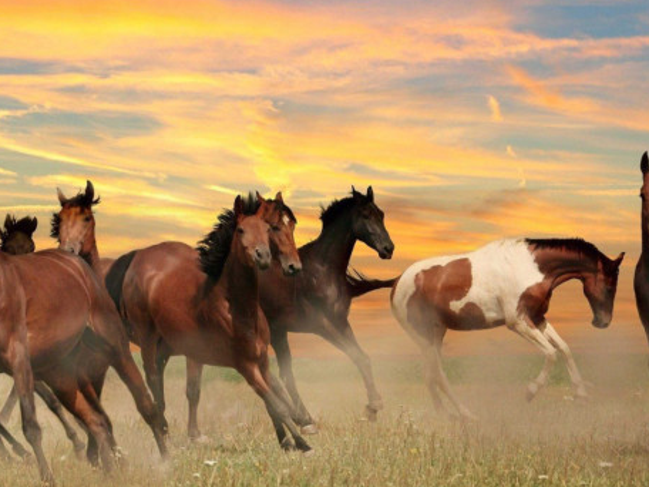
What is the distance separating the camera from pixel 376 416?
49.4ft

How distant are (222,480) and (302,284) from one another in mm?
4999

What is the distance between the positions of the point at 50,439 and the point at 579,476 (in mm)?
6885

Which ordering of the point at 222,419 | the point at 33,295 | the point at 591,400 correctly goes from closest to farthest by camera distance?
the point at 33,295
the point at 222,419
the point at 591,400

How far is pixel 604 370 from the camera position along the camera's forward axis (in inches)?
983

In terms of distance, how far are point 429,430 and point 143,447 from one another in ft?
12.5

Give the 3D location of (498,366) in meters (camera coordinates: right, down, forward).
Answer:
(4.13, 2.92, 26.91)

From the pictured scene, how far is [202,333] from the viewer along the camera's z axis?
12.6 m

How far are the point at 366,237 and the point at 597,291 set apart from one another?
3999 mm

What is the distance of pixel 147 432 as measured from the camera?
49.1ft

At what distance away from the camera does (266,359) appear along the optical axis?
472 inches

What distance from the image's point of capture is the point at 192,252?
13.7 meters

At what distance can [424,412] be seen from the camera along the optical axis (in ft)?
59.2

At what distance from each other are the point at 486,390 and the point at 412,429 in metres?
8.10

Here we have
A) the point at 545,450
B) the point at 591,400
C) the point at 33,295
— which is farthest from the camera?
the point at 591,400

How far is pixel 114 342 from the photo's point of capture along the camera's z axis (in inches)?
446

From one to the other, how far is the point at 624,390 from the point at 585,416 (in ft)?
20.3

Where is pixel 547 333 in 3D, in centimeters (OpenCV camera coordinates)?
(330, 134, 1683)

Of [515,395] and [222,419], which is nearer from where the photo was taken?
[222,419]

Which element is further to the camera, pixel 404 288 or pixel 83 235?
pixel 404 288

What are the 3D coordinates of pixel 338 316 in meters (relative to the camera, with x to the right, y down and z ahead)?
(0.18, 0.97, 15.03)

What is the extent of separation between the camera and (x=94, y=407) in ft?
37.1

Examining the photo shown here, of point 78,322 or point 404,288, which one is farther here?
point 404,288
